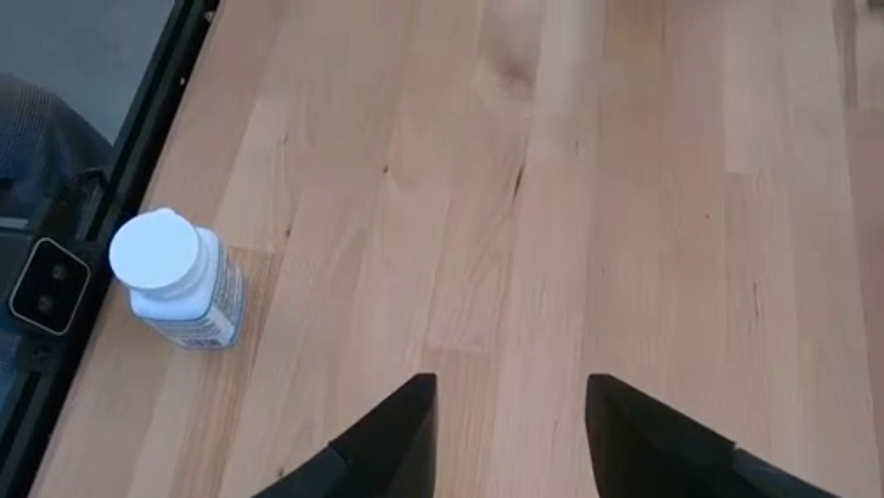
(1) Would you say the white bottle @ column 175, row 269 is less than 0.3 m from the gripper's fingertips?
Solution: yep
